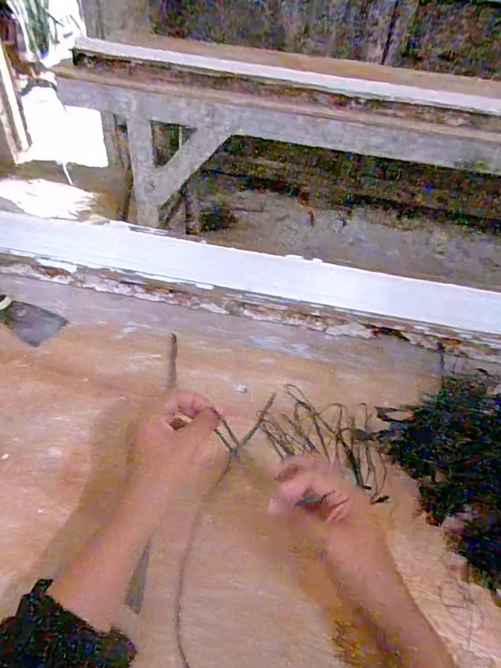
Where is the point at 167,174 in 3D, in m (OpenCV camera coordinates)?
(-0.262, -0.495, 1.484)

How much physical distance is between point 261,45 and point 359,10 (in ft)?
1.346

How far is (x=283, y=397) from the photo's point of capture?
538 millimetres

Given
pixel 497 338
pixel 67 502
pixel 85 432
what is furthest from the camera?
pixel 497 338

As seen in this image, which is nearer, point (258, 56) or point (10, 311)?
point (10, 311)

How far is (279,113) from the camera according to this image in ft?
4.316

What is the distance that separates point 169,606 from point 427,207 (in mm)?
2062

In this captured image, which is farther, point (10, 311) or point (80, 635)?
point (10, 311)

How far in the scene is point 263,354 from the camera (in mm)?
578

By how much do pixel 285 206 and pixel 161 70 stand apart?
104.2cm

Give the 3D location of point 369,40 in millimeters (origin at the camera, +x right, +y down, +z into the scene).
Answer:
(481, -1184, 2010)

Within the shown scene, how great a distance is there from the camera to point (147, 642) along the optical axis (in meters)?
0.342

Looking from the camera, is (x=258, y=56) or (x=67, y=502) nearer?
(x=67, y=502)

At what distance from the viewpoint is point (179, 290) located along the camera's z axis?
24.32 inches

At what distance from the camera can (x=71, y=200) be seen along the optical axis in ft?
8.117

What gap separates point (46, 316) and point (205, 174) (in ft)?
5.805

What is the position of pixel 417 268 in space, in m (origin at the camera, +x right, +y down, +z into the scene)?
(0.767, -0.295, 2.217)

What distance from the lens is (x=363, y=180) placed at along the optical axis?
2145mm

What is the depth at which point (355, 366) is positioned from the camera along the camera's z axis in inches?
22.85

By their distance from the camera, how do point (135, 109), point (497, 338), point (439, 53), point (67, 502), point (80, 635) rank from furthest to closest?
point (439, 53) > point (135, 109) > point (497, 338) > point (67, 502) > point (80, 635)

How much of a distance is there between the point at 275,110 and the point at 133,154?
17.55 inches

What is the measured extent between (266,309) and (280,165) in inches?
67.94

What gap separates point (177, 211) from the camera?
89.77 inches
